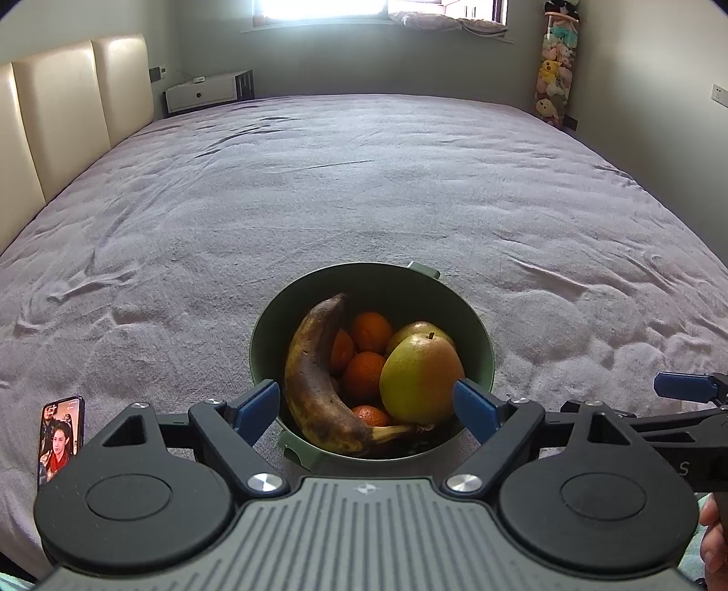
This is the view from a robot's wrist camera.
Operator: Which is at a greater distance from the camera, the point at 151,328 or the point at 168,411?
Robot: the point at 151,328
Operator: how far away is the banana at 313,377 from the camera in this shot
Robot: 9.9 inches
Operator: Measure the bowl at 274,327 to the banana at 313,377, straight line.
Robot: 2.5 inches
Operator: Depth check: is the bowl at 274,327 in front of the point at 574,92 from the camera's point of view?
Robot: yes
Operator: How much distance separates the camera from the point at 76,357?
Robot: 12.4 inches
